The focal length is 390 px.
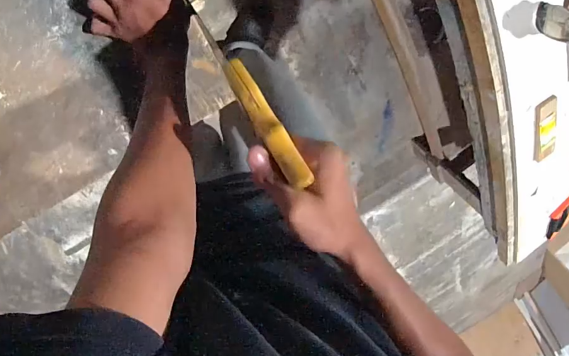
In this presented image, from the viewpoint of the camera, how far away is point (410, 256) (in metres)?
1.90

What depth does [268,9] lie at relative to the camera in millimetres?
1170

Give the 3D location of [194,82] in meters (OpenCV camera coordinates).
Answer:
(-0.123, -0.130, 0.516)

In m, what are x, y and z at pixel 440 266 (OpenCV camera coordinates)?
(0.888, 0.514, 2.054)

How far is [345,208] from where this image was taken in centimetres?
32.6

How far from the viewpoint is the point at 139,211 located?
282 mm

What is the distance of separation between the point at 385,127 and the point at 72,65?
1.28 m

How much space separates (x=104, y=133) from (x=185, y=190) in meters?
0.28

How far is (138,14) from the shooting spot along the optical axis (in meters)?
0.40

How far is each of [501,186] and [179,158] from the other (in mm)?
880

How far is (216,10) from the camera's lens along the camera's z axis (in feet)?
3.70

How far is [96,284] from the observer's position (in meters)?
0.23

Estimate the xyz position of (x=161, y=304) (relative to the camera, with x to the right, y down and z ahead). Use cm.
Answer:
(-8.2, 8.9, 24.9)

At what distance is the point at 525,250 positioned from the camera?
1.08m

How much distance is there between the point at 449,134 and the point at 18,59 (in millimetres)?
1634

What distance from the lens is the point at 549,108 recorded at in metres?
0.75

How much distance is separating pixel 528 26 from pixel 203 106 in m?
0.66

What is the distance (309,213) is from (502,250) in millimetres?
1056
